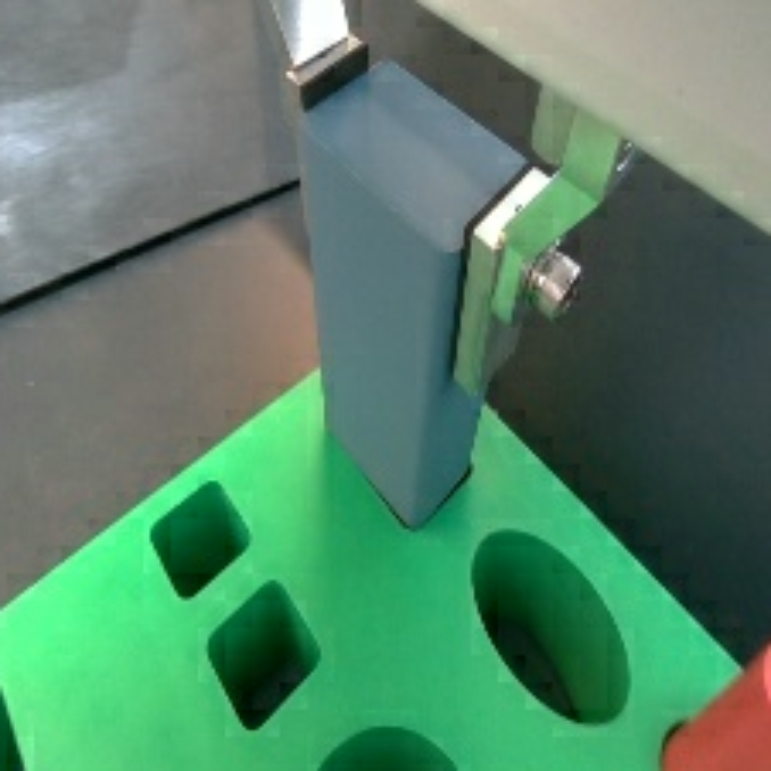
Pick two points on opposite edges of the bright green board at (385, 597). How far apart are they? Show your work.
Actual span ≈ 20.9 cm
Endpoints: (25, 597), (666, 597)
Span in the image = 666 − 25 = 641 px
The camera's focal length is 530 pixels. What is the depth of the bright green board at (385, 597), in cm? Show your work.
Depth = focal length × actual span / span in the image = 530 × 20.9 / 641 = 17.3 cm
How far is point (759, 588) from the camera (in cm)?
19.5
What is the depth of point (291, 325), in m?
0.311
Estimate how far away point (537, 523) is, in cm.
19.0
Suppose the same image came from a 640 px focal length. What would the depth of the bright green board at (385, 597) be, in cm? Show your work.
Depth = focal length × actual span / span in the image = 640 × 20.9 / 641 = 20.9 cm
